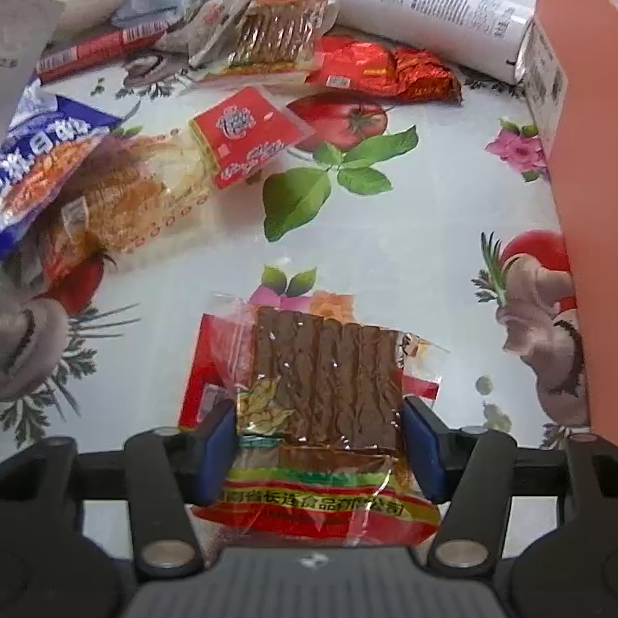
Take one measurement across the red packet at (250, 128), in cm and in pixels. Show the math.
Physical size ≈ 5.4 cm
Opposite edges: (204, 156), (286, 108)
Apparent size = sqrt((286 - 204)^2 + (156 - 108)^2) = 95 px
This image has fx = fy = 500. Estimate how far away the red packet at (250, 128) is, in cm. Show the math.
Distance = focal length * physical size / apparent size = 500 * 5.4 / 95 = 28.4 cm
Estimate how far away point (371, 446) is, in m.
0.135
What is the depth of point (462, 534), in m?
0.060
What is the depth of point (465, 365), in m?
0.200
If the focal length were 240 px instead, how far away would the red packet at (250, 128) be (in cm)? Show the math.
Distance = focal length * physical size / apparent size = 240 * 5.4 / 95 = 13.6 cm
